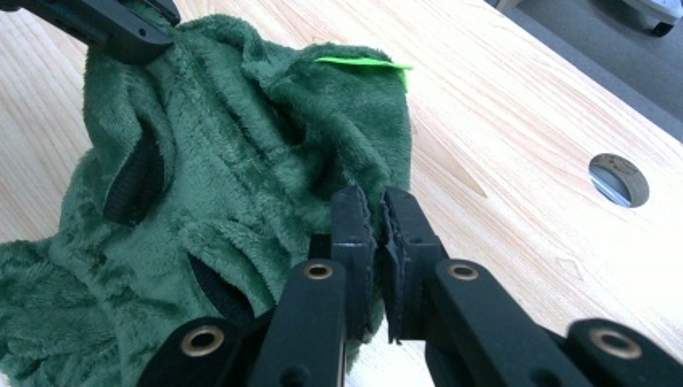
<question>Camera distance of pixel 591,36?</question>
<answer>127.7 cm</answer>
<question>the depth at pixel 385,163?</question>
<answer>10.9 cm</answer>
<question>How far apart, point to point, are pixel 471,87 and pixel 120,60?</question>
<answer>26.8 cm</answer>
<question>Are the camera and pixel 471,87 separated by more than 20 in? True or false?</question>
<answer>false</answer>
